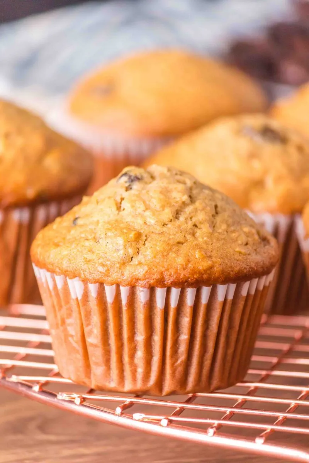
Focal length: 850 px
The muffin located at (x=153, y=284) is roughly 3 inches across.
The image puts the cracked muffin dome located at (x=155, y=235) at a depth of 9 inches.
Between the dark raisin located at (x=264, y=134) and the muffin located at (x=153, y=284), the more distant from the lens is the dark raisin.
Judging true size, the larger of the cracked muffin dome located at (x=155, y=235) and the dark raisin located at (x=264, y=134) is the cracked muffin dome.
